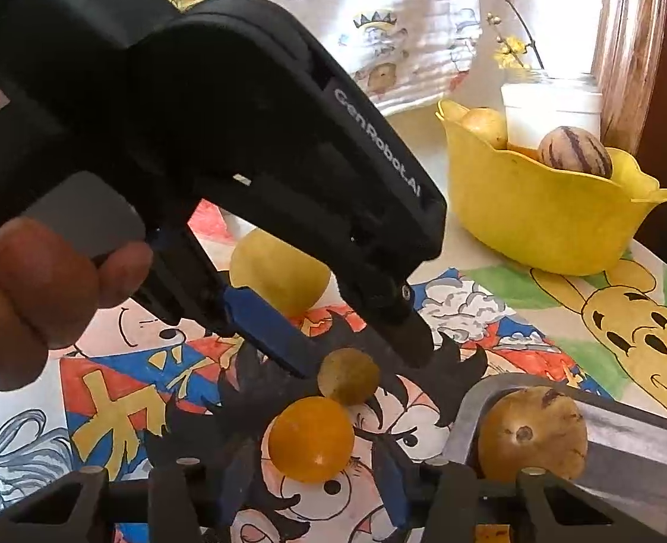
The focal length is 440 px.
[request] Report the depth value at the spot at pixel (75, 72).
[reply] Roughly 0.080 m
[request] Is it the case that the orange round fruit seen at (310, 438) is closer to the camera than the spot at pixel (347, 122)? Answer yes or no.
[reply] No
[request] distance from camera to the striped tan fruit seen at (533, 431)?
[reply] Roughly 0.153 m
[request] Which one is farther, camera-wise: the spot at pixel (170, 63) or the spot at pixel (436, 66)?
[reply] The spot at pixel (436, 66)
[request] What's the distance to the spot at pixel (533, 445) from the camera position?
[reply] Roughly 0.150 m
[request] Can you tell me whether the spot at pixel (46, 149) or the spot at pixel (620, 235) is closer to the camera?
[reply] The spot at pixel (46, 149)
